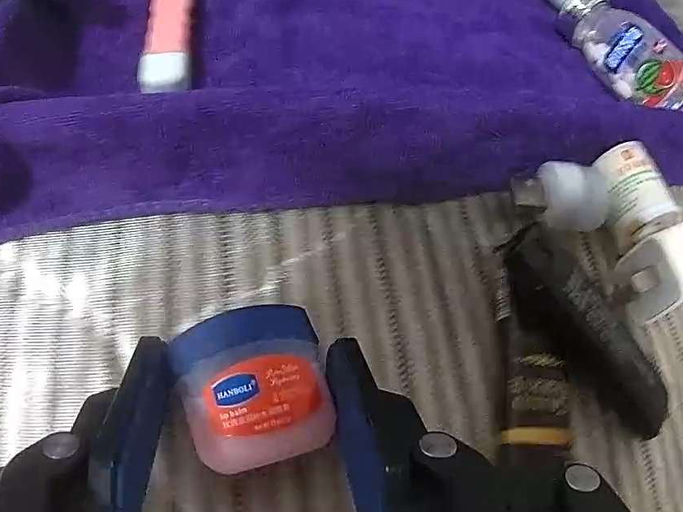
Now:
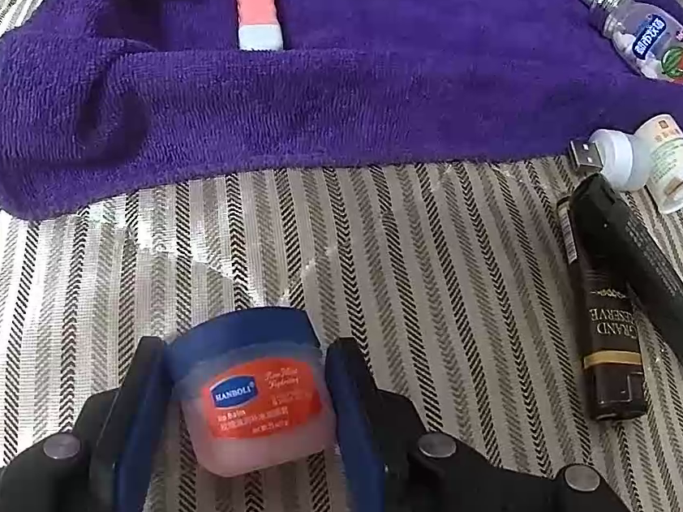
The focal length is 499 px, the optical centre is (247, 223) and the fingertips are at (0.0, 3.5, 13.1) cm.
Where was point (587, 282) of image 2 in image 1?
[514, 347]
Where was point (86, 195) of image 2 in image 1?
out of view
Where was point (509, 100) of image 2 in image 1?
[433, 136]
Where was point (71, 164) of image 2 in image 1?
out of view
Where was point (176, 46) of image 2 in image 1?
[67, 87]
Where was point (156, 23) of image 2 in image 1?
[73, 51]
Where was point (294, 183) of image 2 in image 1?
[182, 230]
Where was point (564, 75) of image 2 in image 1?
[501, 103]
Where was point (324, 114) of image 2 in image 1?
[204, 160]
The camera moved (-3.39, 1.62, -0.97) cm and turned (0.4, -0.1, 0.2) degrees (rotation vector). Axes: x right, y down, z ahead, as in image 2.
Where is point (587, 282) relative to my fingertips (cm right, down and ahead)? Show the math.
In image 1: (514, 347)
Lens distortion: too large to triangulate
Depth ≈ 12.9 cm
Right of the camera ≈ 10.7 cm
Down from the camera ≈ 1.8 cm
From the fingertips = (right, down, depth) − fingertips = (10.7, 1.8, 12.9) − (0.0, 3.5, 13.1) = (10.7, -1.7, -0.2) cm
Between the fingers? no
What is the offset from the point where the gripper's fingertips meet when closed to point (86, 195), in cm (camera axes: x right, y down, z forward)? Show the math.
In image 1: out of view, so can't triangulate
Depth ≈ 15.0 cm
Right of the camera ≈ -5.0 cm
Down from the camera ≈ -0.9 cm
From the fingertips = (right, down, depth) − fingertips = (-5.0, -0.9, 15.0) − (0.0, 3.5, 13.1) = (-5.0, -4.4, 1.9) cm
Between the fingers? no
